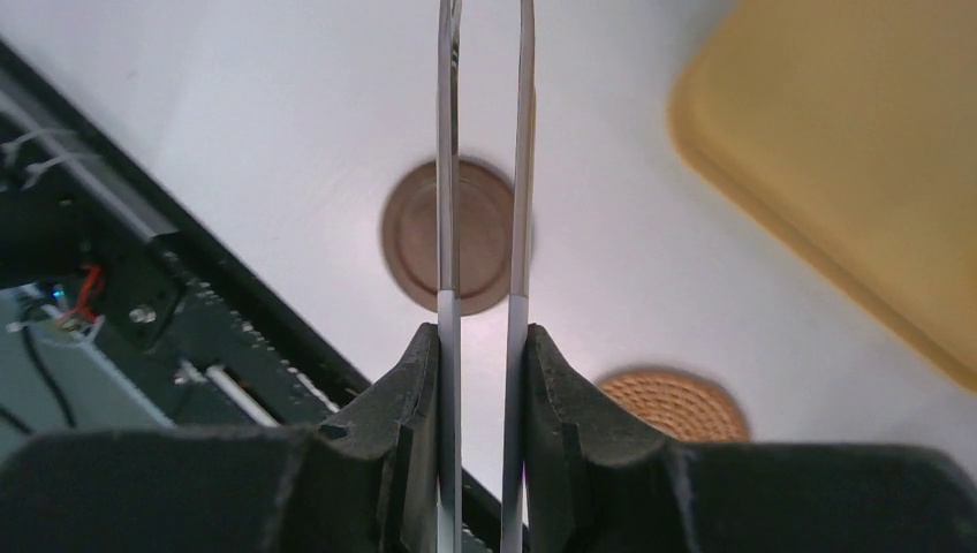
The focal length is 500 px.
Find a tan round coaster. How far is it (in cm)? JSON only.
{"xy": [673, 400], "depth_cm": 26.8}
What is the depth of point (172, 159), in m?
0.329
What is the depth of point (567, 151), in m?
0.259
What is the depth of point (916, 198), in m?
0.220
